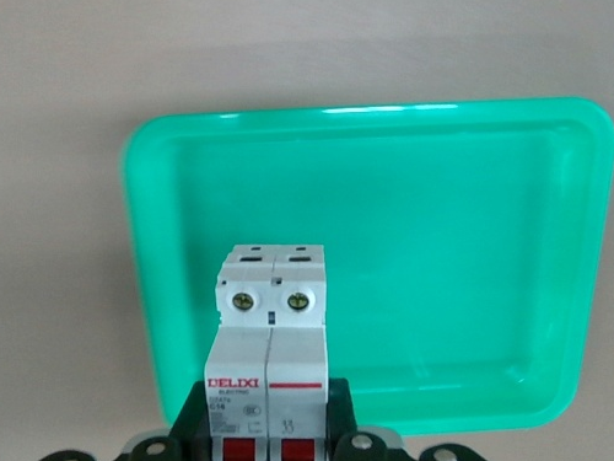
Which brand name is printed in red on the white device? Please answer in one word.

DELIXI

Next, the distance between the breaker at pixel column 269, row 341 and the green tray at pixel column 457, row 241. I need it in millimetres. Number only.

252

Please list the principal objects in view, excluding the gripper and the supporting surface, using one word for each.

Breaker, tray

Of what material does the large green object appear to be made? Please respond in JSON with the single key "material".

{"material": "plastic"}

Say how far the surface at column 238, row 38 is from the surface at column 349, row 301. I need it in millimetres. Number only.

210

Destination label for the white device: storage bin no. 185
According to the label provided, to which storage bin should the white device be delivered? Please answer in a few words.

Storage bin no. 185

